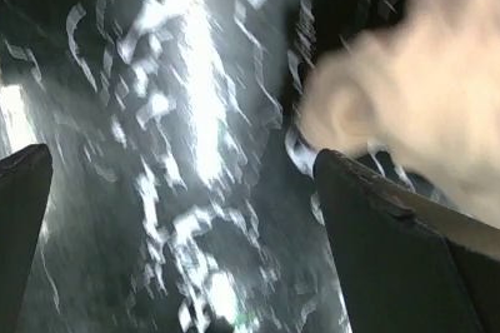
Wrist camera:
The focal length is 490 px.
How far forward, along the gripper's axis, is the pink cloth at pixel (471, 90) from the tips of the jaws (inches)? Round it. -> approximately 3 in
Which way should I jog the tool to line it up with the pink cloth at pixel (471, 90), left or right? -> right
